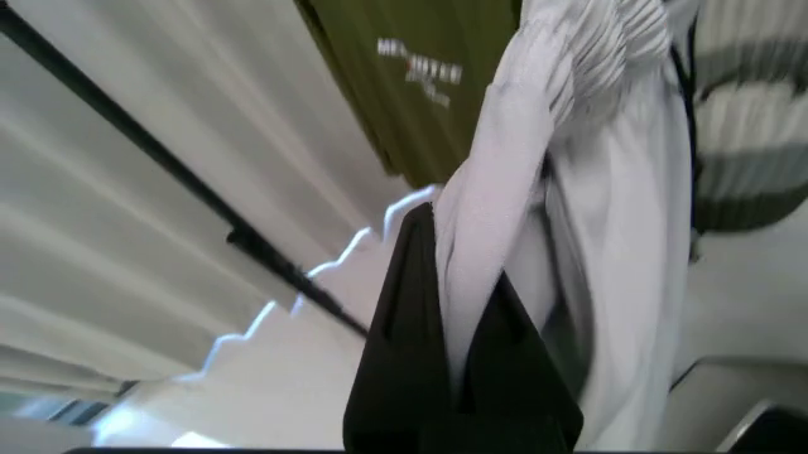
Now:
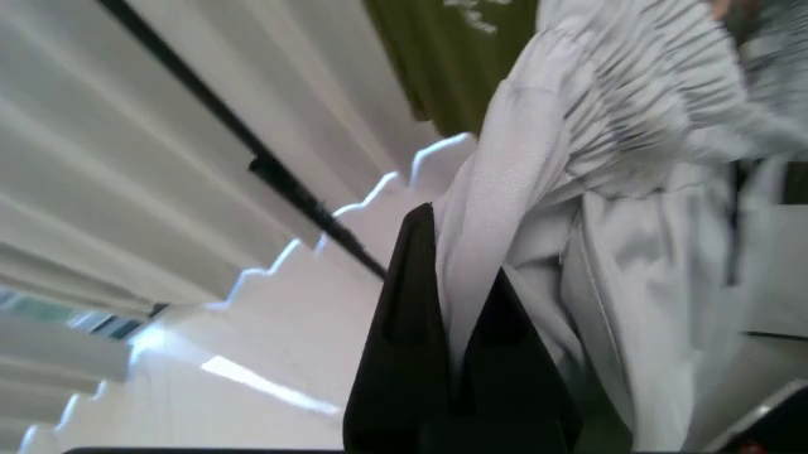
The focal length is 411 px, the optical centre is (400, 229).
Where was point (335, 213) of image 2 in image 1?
[310, 273]
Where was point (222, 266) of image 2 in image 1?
[196, 336]
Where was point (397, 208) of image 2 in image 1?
[372, 264]
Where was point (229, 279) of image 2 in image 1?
[203, 348]
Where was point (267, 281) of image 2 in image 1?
[242, 348]
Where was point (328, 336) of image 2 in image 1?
[310, 400]
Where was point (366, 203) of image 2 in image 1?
[341, 261]
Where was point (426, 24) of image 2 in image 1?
[388, 97]
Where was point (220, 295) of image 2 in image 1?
[193, 366]
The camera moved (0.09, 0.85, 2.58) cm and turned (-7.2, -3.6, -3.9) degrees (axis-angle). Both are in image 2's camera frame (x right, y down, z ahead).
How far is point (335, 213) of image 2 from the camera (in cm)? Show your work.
Match in image 1: (310, 273)
Lens distortion: small
Corrected for the turn = (310, 273) rotated by (7.2, 3.6, 3.9) degrees = (336, 216)
Disparity in y = 216 - 213 = 3 px, too small to triangulate
Estimated depth ≈ 152.3 cm
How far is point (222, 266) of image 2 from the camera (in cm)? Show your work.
Match in image 1: (196, 336)
Lens distortion: small
Corrected for the turn = (196, 336) rotated by (7.2, 3.6, 3.9) degrees = (227, 268)
Disparity in x = 227 - 222 = 5 px, too small to triangulate
Estimated depth ≈ 148.7 cm
